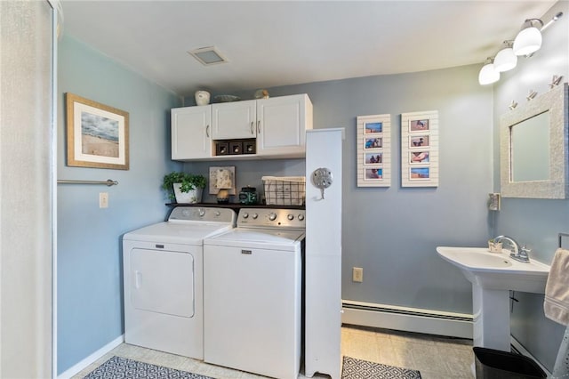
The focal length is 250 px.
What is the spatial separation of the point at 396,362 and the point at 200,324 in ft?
4.85

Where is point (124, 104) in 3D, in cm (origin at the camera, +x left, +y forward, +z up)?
(135, 206, 71)

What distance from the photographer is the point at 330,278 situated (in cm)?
164

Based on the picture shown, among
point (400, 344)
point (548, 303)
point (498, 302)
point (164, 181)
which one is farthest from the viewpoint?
point (164, 181)

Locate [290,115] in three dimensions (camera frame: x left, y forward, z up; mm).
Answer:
(-51, 2148, 650)

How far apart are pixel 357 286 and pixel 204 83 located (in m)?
2.46

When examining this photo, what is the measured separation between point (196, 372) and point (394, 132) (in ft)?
8.09

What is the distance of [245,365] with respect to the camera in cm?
170

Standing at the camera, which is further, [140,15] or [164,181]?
[164,181]

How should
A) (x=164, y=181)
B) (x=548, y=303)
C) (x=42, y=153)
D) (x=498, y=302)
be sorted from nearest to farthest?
(x=42, y=153) < (x=548, y=303) < (x=498, y=302) < (x=164, y=181)

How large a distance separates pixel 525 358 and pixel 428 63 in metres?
2.14

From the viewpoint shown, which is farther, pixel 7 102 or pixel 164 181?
pixel 164 181

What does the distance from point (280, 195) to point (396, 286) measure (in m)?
1.34

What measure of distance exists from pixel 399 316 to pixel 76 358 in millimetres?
2509

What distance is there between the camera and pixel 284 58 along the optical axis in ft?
6.44

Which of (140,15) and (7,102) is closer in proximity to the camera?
(7,102)

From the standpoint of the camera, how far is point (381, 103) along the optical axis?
2.25 meters

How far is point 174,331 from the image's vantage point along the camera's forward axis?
187 cm

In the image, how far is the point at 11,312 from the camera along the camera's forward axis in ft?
2.19

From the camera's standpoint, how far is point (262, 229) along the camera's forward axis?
7.11ft

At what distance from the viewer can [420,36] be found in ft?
5.51

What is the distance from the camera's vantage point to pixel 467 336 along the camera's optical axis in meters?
2.04

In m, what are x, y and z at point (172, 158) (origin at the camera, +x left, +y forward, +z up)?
(1.15, 2.51, 0.31)
